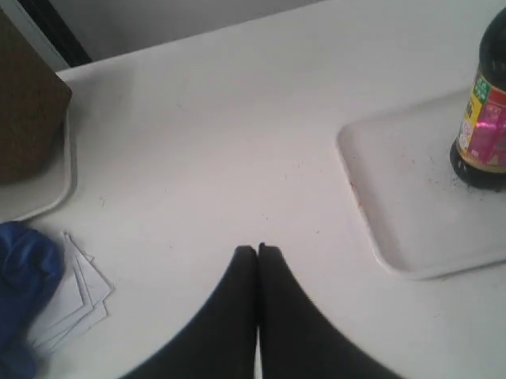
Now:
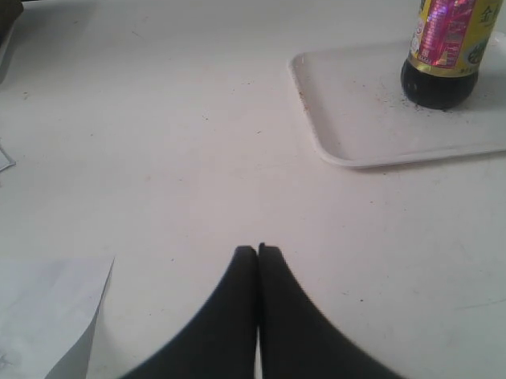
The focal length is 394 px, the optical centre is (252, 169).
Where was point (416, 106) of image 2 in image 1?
[468, 187]
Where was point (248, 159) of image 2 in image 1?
[313, 268]
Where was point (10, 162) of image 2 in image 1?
[109, 288]
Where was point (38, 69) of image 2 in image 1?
[104, 166]
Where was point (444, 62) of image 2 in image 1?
[495, 163]
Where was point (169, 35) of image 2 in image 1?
[212, 107]
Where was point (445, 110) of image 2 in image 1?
[498, 190]
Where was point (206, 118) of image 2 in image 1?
[266, 217]
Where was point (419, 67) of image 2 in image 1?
[469, 161]
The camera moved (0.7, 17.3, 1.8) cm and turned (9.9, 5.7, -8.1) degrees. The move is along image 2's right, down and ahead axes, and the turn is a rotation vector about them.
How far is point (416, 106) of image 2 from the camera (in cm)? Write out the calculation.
Same point in image 1: (468, 187)
Lens distortion: small
With the camera's turn undone = (468, 187) rotated by (-9.9, -5.7, 8.1) degrees = (416, 281)
Parallax in y = 281 - 106 = 175 px
Pixels from centre = 281 - 169 = 112 px
Depth = (focal length × move down - pixels from centre × move ahead) / parallax = (394 × 17.3 - 112 × 1.8) / 175 = (6816.2 - 201.6) / 175 = 6614.6 / 175 = 37.8 cm
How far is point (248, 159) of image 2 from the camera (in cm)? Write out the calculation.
Same point in image 1: (313, 268)
Lens distortion: small
With the camera's turn undone = (313, 268) rotated by (-9.9, -5.7, 8.1) degrees = (256, 348)
Parallax in y = 348 - 159 = 189 px
Pixels from centre = 348 - 169 = 179 px
Depth = (focal length × move down - pixels from centre × move ahead) / parallax = (394 × 17.3 - 179 × 1.8) / 189 = (6816.2 - 322.2) / 189 = 6494 / 189 = 34.4 cm
